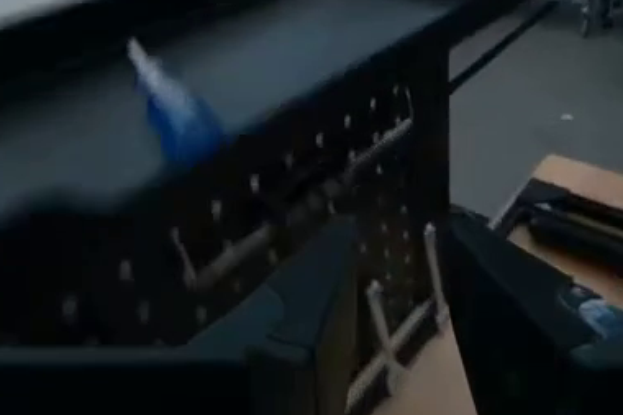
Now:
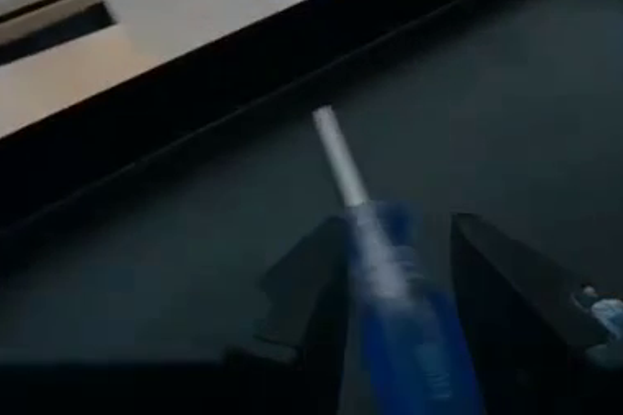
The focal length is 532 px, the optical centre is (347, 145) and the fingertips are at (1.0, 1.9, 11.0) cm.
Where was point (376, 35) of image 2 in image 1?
[183, 19]
